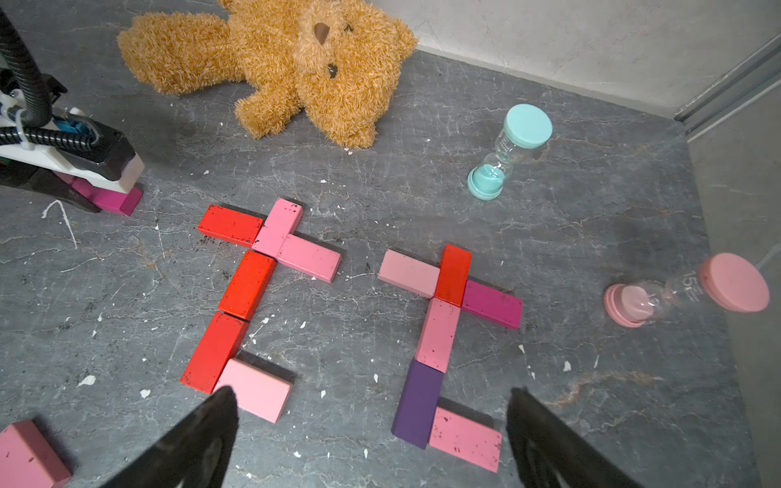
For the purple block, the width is 3.2 cm.
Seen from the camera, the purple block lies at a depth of 24.3 cm.
